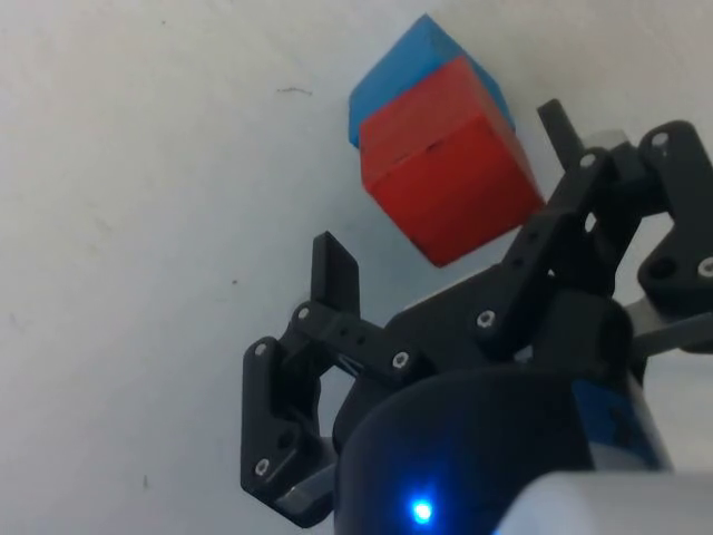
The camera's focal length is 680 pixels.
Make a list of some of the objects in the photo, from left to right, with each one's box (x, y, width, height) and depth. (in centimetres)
blue cube: [349, 14, 166, 133]; 27.2 cm
red cube: [360, 57, 183, 209]; 23.2 cm

